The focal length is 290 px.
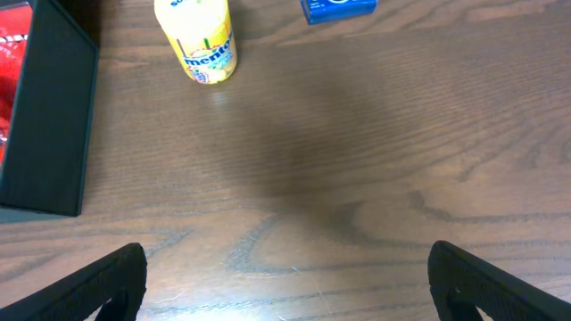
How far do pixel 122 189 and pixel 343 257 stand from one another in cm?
21.0

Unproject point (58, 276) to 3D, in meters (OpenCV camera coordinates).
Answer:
(-0.191, 0.100, 0.243)

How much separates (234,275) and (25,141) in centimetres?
18.6

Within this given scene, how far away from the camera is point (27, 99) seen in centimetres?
20.7

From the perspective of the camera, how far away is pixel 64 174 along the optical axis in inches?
9.54

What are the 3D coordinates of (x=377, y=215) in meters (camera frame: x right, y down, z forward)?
(0.087, 0.052, 0.266)

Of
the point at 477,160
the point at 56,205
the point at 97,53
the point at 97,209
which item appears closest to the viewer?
the point at 56,205

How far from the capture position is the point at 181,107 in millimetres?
291

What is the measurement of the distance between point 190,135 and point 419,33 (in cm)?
27.5

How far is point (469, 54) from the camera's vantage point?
12.47 inches

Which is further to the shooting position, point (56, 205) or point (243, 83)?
point (243, 83)

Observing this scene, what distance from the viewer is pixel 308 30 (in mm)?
321

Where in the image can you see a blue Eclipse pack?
(339, 7)

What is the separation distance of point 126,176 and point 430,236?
28.6cm

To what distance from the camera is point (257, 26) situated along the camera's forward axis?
0.32 metres

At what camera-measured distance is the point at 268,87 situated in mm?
299

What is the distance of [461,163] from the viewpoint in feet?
0.92
